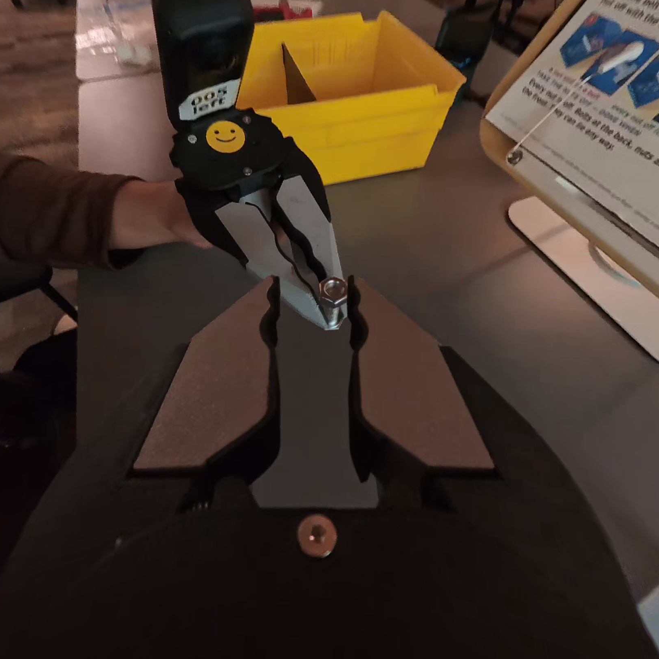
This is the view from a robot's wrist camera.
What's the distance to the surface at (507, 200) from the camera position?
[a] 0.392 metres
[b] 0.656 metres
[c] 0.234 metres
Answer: a
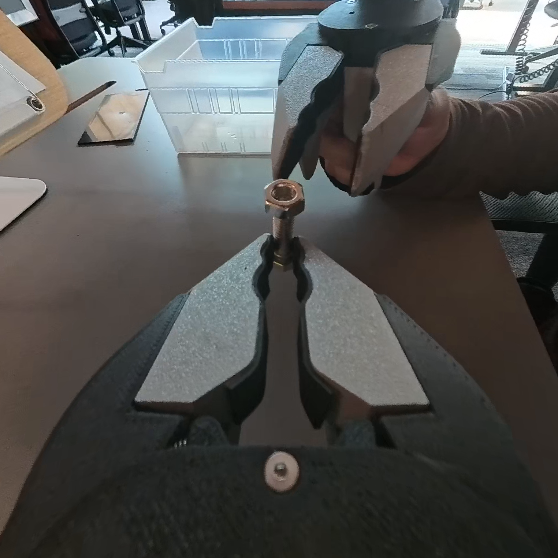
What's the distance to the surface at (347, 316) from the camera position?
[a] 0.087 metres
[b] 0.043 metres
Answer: a
